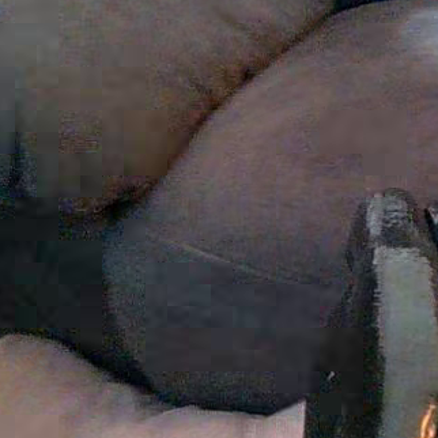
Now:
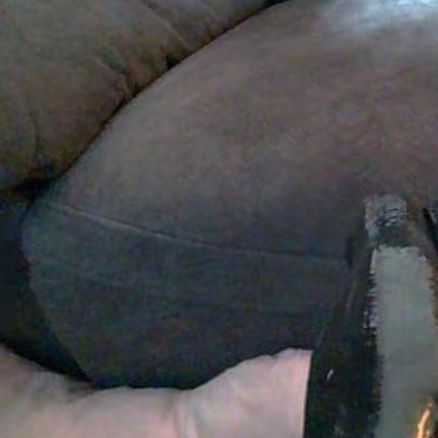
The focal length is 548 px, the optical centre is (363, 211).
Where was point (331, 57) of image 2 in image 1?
[416, 86]
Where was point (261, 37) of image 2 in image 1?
[339, 55]
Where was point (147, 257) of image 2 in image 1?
[227, 287]
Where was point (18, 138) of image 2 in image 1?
[107, 162]
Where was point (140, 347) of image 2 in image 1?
[212, 371]
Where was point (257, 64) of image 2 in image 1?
[339, 88]
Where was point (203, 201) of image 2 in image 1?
[286, 235]
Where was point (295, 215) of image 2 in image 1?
hidden
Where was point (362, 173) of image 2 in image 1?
out of view
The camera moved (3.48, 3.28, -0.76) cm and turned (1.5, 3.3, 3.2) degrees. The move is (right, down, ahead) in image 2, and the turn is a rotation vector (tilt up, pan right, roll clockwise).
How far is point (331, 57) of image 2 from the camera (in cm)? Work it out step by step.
Same point in image 1: (416, 86)
Lens distortion: small
Without the rotation = (416, 86) rotated by (-1.5, -3.3, -3.2) degrees = (378, 100)
Disparity in x = 378 - 331 = 47 px
Pixels from centre = 378 - 363 = 15 px
Depth = (focal length · move right - pixels from centre · move ahead) / disparity = (548 · 3.48 - 15 · (-0.76)) / 47 = (1907.04 - (-11.4)) / 47 = 1918.44 / 47 = 40.8 cm
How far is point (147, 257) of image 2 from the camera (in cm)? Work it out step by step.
Same point in image 1: (227, 287)
Lens distortion: small
Without the rotation = (227, 287) rotated by (-1.5, -3.3, -3.2) degrees = (197, 312)
Disparity in y = 312 - 257 = 55 px
Pixels from centre = 312 - 211 = 101 px
Depth = (focal length · move down - pixels from centre · move ahead) / disparity = (548 · 3.28 - 101 · (-0.76)) / 55 = (1797.44 - (-76.76)) / 55 = 1874.2 / 55 = 34.1 cm
